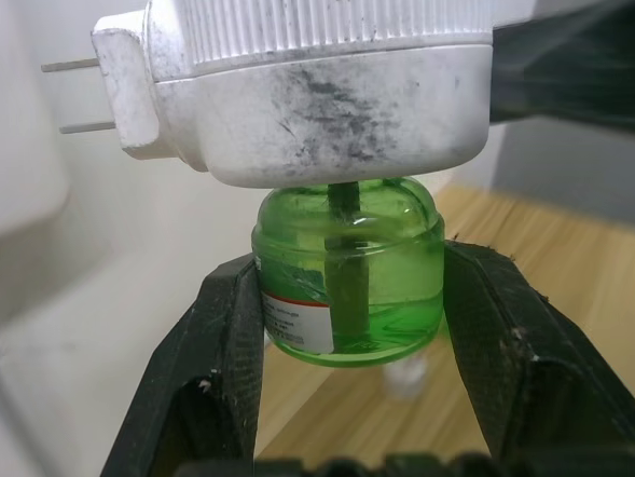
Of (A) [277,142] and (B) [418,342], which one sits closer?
(A) [277,142]

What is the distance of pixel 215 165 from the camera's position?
0.070m

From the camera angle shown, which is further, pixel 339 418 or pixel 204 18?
pixel 339 418

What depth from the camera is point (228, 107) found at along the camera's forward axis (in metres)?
0.063

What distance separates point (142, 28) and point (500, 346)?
7.9 centimetres

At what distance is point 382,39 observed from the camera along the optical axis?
0.057 metres

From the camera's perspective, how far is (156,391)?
0.205ft

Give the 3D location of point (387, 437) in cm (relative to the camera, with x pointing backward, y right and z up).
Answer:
(-31.0, 5.1, -14.5)

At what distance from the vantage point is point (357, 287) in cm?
8.1

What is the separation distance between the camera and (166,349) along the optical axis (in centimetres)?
6.9

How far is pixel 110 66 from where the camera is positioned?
76mm

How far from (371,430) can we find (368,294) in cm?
27.0

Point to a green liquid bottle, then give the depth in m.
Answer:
(348, 301), 0.082 m

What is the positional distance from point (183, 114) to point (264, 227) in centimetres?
2.8

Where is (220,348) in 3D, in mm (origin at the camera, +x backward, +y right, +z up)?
(-66, -15, -17)

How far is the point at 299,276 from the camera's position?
0.269 ft

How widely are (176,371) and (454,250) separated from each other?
0.059 meters
